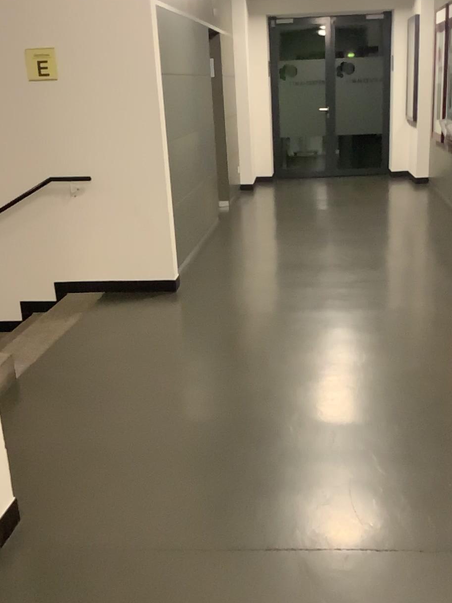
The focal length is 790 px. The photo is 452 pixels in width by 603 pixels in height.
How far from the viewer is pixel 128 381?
14.0 ft

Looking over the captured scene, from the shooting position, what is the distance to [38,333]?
505 cm

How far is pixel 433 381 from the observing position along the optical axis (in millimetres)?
4015

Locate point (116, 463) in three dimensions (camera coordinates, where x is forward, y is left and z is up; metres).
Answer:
(3.32, 0.46, -0.69)

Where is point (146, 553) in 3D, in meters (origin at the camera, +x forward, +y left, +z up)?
(2.65, 0.27, -0.86)

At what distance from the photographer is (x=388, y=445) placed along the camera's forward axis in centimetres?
334

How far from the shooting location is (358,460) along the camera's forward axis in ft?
10.6

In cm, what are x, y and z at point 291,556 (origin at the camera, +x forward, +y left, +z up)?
(257, -22, -85)

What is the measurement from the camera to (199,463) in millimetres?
3282

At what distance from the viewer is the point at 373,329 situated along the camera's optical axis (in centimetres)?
491

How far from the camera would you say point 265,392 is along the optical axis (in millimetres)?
4003

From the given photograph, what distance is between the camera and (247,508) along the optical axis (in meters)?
2.90
